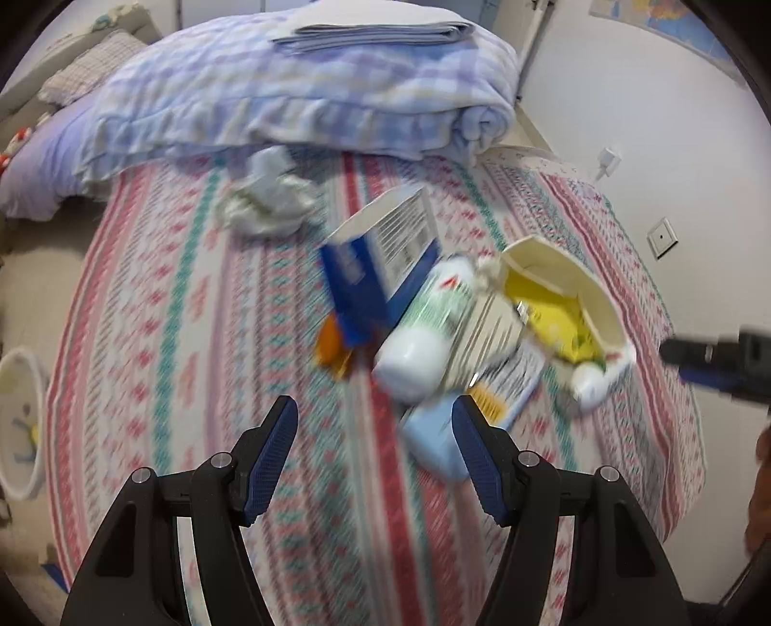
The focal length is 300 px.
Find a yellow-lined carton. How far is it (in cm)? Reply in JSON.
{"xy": [564, 299], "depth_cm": 21.7}
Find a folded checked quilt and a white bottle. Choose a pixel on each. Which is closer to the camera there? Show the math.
Folded checked quilt: at (299, 101), depth: about 23.4 cm
White bottle: at (424, 337), depth: about 15.4 cm
Comparison: 15.4 < 23.4
Answer: white bottle
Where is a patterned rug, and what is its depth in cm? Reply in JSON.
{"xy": [192, 308], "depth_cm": 20.7}
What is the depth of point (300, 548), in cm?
14.3
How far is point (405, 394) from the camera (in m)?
0.159
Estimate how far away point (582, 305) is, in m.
0.208
